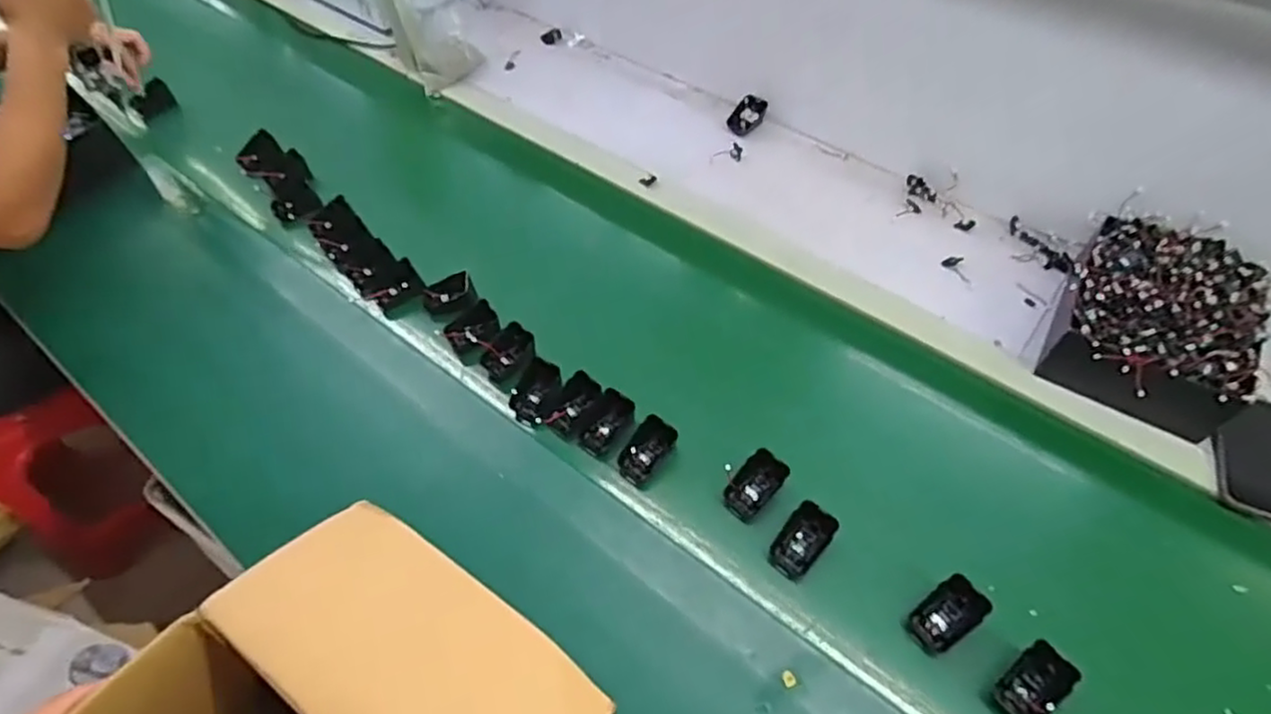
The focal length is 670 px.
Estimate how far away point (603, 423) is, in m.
0.75
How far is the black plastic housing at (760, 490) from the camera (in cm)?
71.6
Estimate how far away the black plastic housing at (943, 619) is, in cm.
63.2
